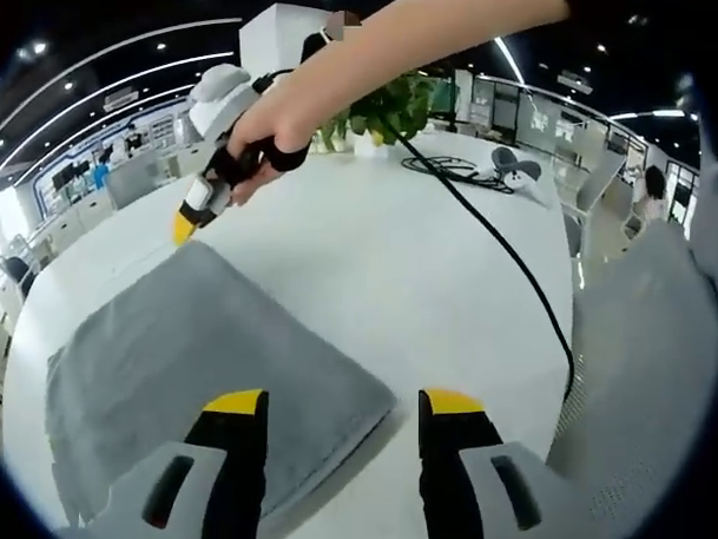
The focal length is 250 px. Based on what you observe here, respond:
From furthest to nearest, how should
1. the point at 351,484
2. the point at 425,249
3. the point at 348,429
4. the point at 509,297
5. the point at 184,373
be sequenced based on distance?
the point at 425,249 > the point at 509,297 > the point at 184,373 > the point at 348,429 > the point at 351,484

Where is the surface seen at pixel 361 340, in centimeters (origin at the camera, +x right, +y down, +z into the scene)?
(0.2, 5.9, 20.3)

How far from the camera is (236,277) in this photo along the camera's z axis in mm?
267

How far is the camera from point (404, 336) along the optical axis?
0.21 metres

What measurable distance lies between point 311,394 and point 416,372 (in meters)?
0.08

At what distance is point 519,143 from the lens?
14.843 feet

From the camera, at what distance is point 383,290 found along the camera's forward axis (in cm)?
25.1

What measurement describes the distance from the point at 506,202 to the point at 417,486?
0.54 metres

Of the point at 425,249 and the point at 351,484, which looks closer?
the point at 351,484

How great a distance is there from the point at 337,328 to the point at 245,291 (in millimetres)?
112

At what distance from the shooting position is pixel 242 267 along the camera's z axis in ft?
0.93

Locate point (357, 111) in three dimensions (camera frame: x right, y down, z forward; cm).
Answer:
(-0.1, -42.5, 57.7)

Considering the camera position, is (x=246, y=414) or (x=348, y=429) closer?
(x=246, y=414)

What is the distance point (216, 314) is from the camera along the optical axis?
0.726 feet

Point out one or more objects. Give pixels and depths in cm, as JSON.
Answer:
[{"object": "flat grey towel", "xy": [186, 357], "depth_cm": 17.8}]

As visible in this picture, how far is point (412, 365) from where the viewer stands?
0.18m

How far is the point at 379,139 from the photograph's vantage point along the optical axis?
2.068ft

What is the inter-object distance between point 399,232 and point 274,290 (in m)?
0.18
